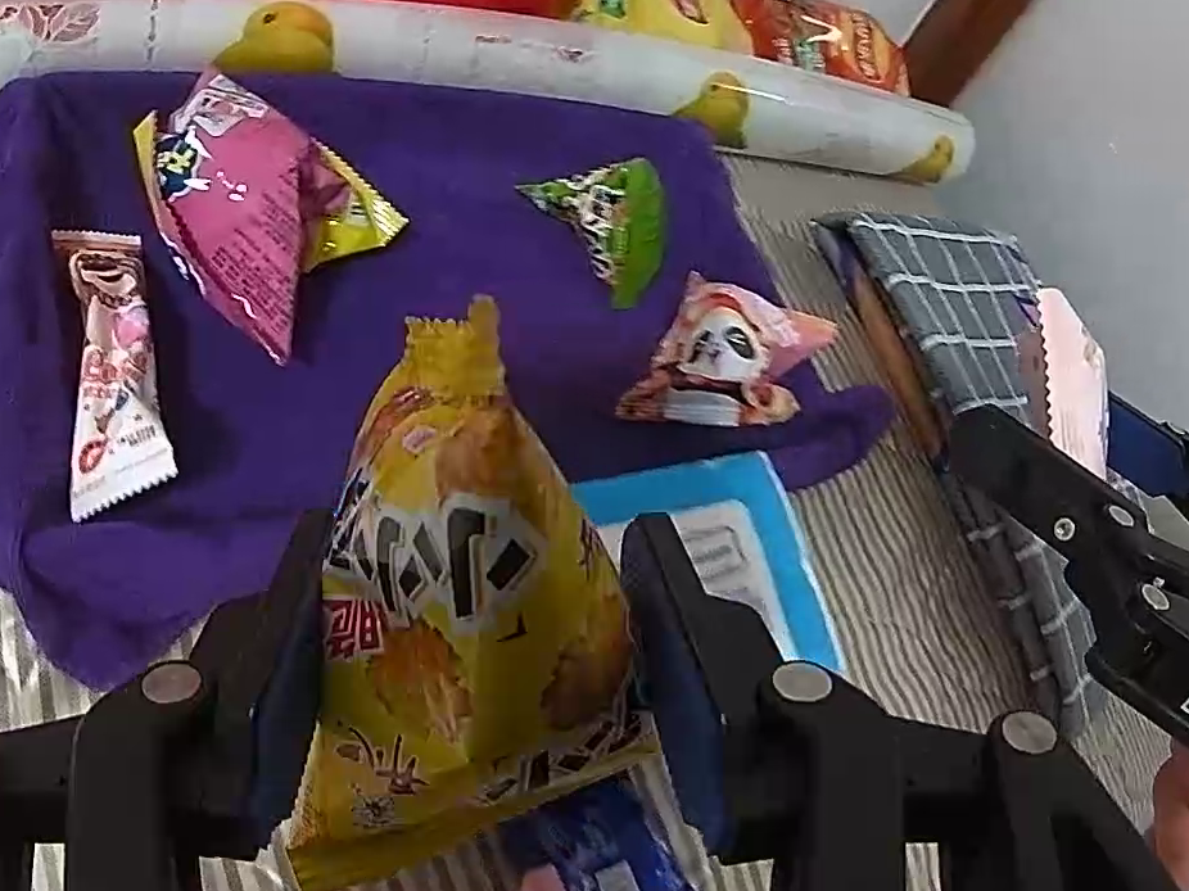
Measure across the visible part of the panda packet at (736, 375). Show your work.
Real span ≈ 6.5 cm
Edges: (661, 340), (799, 404)
Span in pixels = √((799 − 661)² + (404 − 340)²) = 152 px
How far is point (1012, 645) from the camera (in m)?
0.333
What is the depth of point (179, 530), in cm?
20.5
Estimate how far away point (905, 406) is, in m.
0.406
